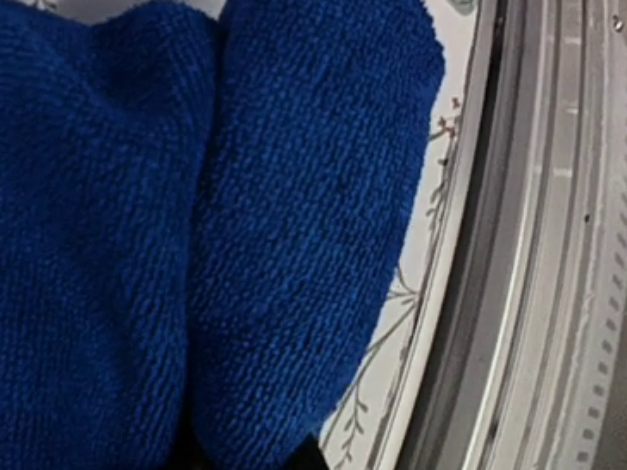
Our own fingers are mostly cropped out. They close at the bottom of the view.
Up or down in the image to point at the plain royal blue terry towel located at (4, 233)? up
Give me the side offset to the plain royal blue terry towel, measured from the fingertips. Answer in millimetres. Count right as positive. -32
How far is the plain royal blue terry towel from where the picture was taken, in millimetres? 73
